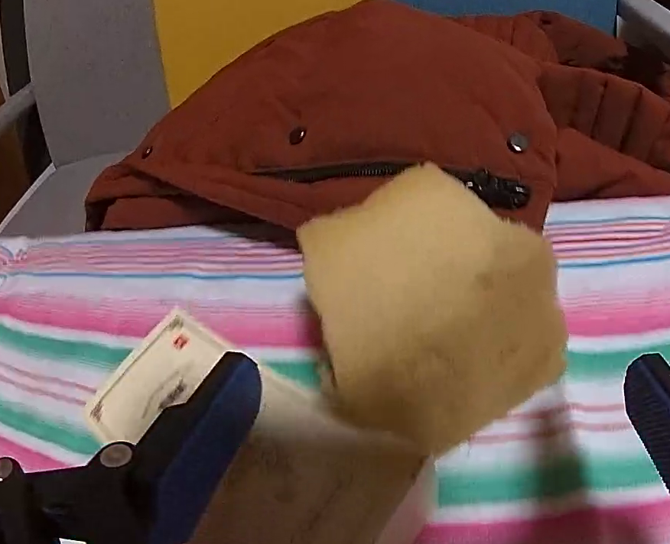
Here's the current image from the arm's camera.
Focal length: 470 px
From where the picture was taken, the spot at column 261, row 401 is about 5 in away.
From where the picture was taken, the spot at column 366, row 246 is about 5 in away.
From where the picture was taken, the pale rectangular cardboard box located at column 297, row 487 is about 4 in away.
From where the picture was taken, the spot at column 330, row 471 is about 4 in away.
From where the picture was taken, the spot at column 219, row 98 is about 11 in away.
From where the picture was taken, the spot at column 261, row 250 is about 9 in away.
